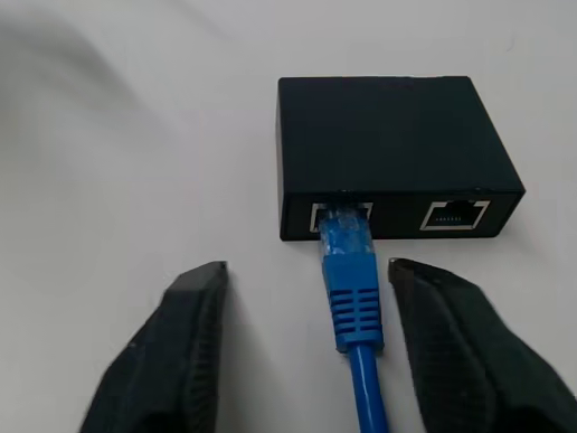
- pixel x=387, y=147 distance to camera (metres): 0.112
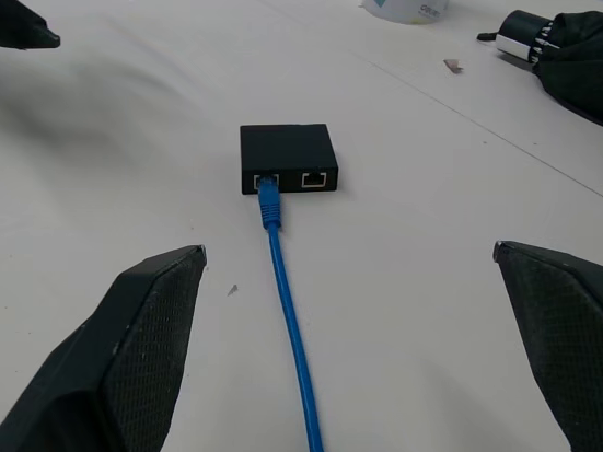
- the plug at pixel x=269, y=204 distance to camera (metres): 0.239
